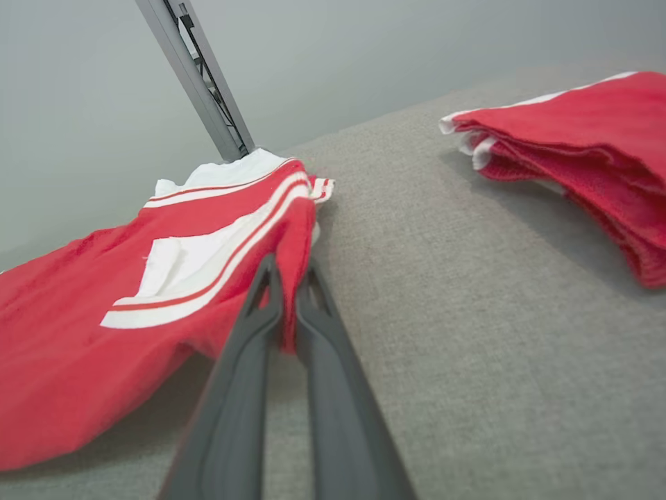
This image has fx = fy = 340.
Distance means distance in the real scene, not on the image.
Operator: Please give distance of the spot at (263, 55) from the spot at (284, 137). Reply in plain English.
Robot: In the real scene, the spot at (263, 55) and the spot at (284, 137) are separated by 148 mm, point to point.
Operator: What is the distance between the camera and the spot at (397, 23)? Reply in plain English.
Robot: The depth of the spot at (397, 23) is 547 mm.
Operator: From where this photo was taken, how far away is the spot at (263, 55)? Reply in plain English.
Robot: The camera sees the spot at (263, 55) at a depth of 552 mm.
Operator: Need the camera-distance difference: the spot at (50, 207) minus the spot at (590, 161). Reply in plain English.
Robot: Taking the spot at (590, 161) as the reference, the spot at (50, 207) is farther away by 509 mm.
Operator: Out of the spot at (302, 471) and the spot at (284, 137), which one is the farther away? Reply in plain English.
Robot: Comparing how far the spot at (302, 471) and the spot at (284, 137) are from the camera, the farther is the spot at (284, 137).
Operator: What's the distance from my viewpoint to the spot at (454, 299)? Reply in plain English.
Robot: The camera sees the spot at (454, 299) at a depth of 174 mm.
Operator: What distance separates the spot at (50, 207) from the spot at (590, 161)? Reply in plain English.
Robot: The distance from the spot at (50, 207) to the spot at (590, 161) is 885 mm.
